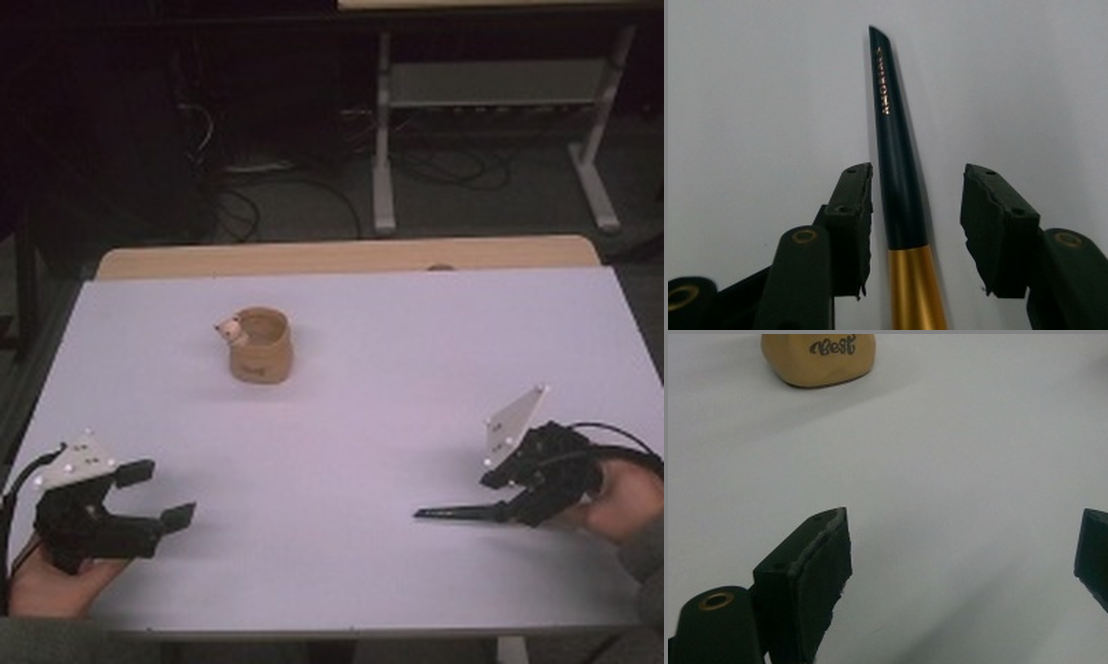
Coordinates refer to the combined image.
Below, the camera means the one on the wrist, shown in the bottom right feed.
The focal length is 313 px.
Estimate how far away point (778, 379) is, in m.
0.243
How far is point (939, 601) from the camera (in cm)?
15.6
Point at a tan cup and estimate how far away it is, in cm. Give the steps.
Location: (820, 357)
Opposite edges: (768, 361), (873, 361)
Apparent span = 873 − 768 = 105 px
Actual span ≈ 7.7 cm
Depth = focal length × actual span / apparent span = 313 × 7.7 / 105 = 23.0 cm
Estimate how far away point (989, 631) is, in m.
0.150
